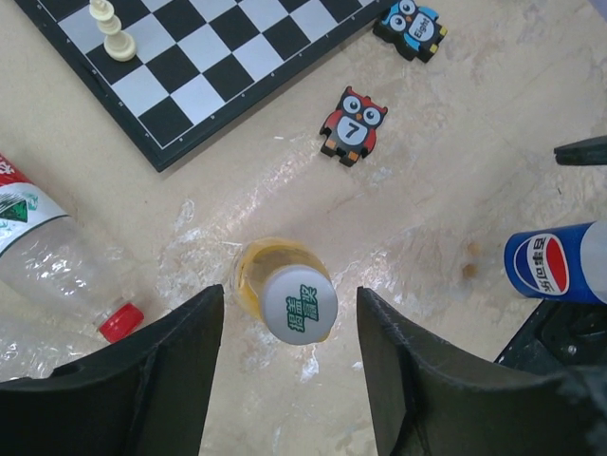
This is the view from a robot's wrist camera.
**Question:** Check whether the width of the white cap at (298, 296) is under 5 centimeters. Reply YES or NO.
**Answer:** YES

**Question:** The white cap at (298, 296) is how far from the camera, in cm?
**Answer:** around 13.9 centimeters

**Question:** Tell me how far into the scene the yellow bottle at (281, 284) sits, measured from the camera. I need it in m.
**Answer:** around 0.138 meters

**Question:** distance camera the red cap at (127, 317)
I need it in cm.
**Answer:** around 28.9 centimeters

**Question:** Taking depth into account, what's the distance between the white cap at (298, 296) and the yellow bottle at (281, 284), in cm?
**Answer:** around 0.8 centimeters

